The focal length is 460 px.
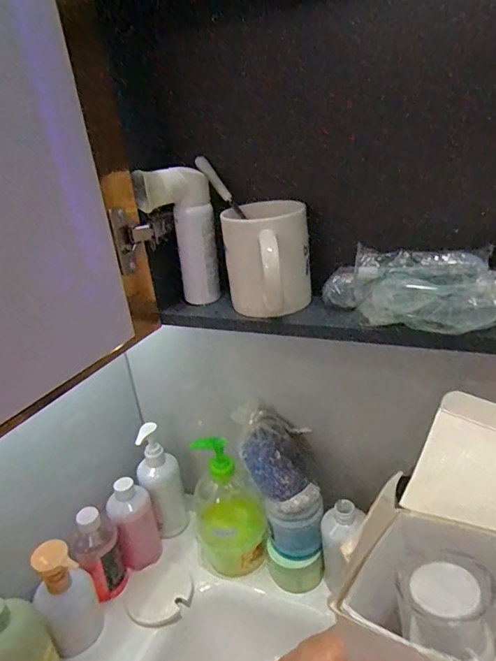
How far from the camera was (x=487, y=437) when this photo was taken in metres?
0.25

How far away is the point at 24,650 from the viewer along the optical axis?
44.6 cm

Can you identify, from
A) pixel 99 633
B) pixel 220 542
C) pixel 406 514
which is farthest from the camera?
pixel 220 542

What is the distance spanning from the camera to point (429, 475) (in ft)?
0.80

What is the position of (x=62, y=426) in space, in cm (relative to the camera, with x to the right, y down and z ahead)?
(-23.5, 12.2, 58.7)

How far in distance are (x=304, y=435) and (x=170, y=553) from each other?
10.47 inches

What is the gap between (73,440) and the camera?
0.60 meters

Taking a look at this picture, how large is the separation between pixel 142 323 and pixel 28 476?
0.26 meters

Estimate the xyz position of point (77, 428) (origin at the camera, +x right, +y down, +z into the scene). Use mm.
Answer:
(-223, 129, 608)

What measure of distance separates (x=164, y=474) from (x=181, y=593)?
0.15m

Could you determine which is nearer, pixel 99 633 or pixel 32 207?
pixel 32 207

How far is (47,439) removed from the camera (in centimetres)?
57.0

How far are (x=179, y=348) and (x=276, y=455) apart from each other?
23.3 cm

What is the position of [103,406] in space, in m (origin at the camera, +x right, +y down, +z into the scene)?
(-0.198, 0.104, 0.635)

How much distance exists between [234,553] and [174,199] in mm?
460

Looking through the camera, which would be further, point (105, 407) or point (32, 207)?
point (105, 407)

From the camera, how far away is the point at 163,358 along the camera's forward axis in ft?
2.23

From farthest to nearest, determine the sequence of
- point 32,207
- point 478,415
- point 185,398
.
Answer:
1. point 185,398
2. point 32,207
3. point 478,415

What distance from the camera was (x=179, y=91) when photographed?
0.43m

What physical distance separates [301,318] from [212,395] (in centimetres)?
36.1

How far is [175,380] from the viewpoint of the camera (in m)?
0.71

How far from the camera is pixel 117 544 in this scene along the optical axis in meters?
0.59

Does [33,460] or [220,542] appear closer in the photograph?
[33,460]
